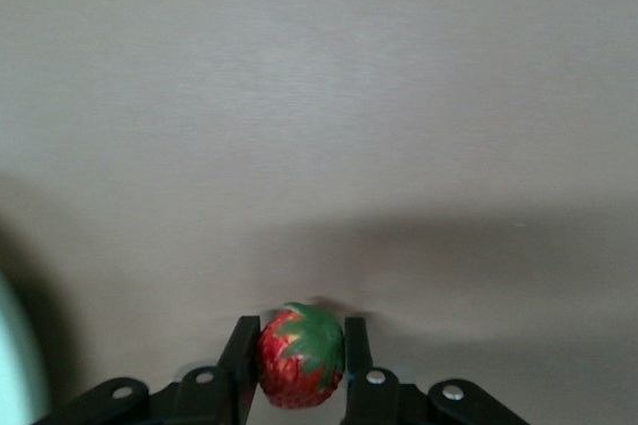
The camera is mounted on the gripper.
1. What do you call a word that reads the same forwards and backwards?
A palindrome
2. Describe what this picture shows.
A black gripper has a red strawberry with a green leafy top between its jaws, above a plain greyish surface with a pale turquoise object at the lower left edge.
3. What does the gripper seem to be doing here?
It seems to be picking up or placing a strawberry.
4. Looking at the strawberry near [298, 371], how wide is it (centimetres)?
2.7
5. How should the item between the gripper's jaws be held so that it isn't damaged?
Grip it lightly by its sides, without squeezing hard.
